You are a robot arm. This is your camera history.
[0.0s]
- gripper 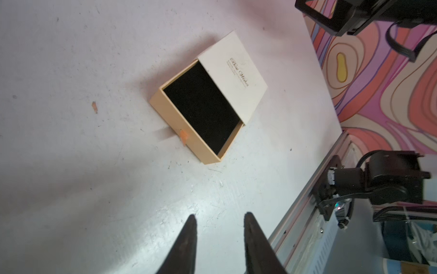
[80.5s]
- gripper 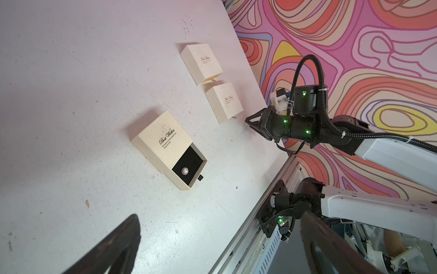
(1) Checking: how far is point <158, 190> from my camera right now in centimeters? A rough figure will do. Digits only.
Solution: 29
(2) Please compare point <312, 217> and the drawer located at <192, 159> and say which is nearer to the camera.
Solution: point <312, 217>
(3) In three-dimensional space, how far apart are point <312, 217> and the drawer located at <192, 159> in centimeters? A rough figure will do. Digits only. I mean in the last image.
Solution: 27
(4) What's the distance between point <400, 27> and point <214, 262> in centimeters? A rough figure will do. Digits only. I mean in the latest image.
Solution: 75
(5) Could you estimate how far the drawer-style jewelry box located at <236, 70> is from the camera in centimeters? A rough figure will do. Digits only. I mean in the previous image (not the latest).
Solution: 21
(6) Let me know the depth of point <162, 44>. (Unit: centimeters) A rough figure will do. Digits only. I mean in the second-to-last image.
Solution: 18
